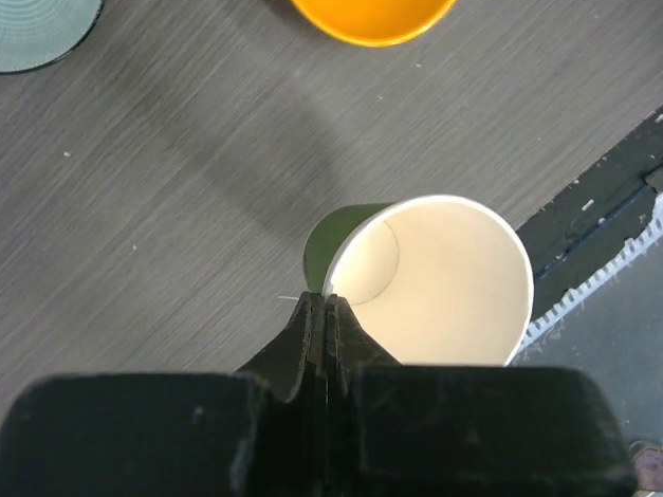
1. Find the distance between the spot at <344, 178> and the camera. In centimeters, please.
around 31.0 cm
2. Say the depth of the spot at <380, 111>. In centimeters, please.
around 29.6 cm
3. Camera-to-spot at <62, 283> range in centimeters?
around 29.3 cm
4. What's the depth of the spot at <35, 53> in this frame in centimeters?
around 19.9 cm
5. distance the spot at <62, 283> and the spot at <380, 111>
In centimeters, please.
around 25.6 cm
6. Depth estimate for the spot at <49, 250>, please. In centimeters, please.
around 28.1 cm
